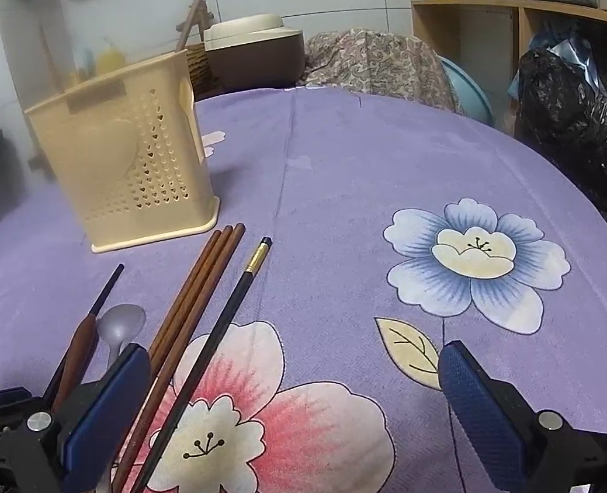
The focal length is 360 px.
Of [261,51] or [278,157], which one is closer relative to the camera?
[278,157]

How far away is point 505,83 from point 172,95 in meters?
1.095

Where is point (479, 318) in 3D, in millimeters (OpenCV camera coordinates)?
(105, 43, 194)

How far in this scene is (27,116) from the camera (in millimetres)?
219

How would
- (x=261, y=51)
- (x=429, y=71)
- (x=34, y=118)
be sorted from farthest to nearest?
(x=429, y=71) > (x=261, y=51) > (x=34, y=118)

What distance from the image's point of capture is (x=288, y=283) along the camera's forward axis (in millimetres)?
243

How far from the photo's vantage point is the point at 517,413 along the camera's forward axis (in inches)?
2.66

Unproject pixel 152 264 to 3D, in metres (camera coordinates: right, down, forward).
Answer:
(-0.126, 0.015, 0.282)

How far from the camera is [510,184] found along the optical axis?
0.300 metres

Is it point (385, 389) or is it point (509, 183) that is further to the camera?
point (509, 183)

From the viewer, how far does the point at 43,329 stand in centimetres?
23.0

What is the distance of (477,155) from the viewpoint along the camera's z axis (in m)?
0.352

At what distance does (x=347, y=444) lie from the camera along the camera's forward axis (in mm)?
148

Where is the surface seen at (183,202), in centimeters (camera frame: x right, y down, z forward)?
(-10.3, -3.7, 29.3)

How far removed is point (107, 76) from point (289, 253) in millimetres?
196

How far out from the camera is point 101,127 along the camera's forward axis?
240 mm

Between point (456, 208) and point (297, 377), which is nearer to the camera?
point (297, 377)

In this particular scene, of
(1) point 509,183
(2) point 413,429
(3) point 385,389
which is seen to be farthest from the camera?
(1) point 509,183

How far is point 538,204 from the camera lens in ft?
0.888

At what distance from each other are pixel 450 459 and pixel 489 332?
3.19 inches

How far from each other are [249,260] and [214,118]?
41.0cm

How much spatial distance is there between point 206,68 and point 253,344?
2.925 feet

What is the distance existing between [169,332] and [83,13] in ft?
4.499
